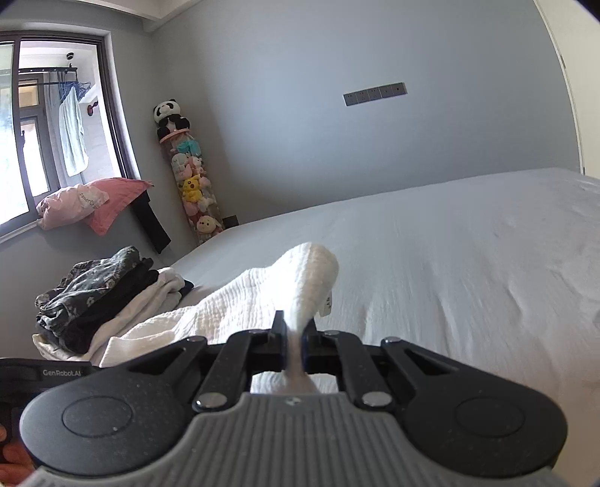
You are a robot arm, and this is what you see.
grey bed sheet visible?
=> yes
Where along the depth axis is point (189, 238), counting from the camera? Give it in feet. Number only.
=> 7.2
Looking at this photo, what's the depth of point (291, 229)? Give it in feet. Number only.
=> 3.1
